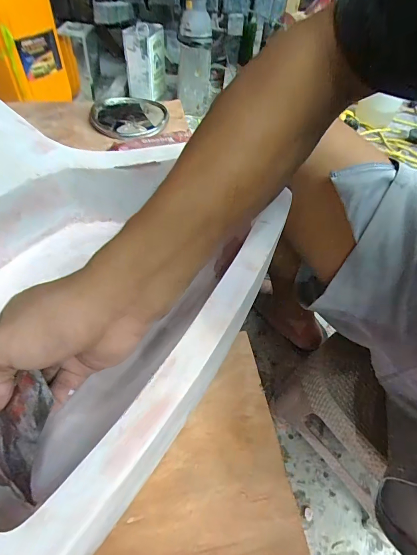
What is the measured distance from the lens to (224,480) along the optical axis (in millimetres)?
291

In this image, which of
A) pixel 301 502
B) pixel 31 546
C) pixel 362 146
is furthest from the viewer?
pixel 362 146

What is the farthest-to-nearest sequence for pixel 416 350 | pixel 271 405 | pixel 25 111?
pixel 25 111, pixel 271 405, pixel 416 350

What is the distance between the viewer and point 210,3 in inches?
55.75

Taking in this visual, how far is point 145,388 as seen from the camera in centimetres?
20.7

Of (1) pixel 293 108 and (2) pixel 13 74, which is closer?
(1) pixel 293 108

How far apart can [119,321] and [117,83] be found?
148.6cm

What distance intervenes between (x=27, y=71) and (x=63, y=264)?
104.7 centimetres

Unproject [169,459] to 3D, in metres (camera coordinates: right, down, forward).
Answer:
(-0.036, 0.168, 0.298)

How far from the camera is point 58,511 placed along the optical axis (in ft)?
0.54

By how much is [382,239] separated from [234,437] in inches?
10.96

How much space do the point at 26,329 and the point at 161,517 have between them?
0.669ft

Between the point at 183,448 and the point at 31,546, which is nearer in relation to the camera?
the point at 31,546

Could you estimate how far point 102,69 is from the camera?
5.111 ft

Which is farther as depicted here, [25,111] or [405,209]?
[25,111]

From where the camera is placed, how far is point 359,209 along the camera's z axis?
374 mm

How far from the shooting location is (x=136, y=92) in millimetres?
1352

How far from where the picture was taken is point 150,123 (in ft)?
2.12

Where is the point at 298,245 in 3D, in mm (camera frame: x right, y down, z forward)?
(123, -44, 442)

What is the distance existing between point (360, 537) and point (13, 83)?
148.9 centimetres

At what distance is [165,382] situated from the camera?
0.21 meters

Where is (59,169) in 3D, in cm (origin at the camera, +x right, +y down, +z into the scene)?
(-15.6, -11.4, 33.8)

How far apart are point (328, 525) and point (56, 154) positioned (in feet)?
2.09
